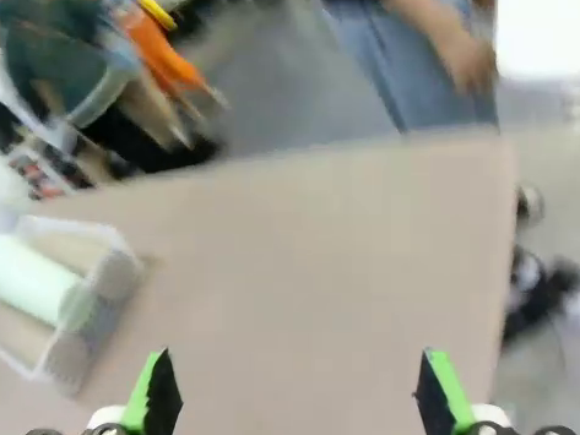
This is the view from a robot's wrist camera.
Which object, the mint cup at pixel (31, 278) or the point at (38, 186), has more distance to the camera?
the point at (38, 186)
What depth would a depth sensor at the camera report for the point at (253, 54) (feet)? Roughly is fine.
roughly 12 feet
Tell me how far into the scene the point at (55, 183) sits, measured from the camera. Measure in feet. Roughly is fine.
roughly 9 feet
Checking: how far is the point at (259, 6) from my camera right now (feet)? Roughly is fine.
roughly 15 feet
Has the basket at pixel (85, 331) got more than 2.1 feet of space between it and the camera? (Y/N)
N
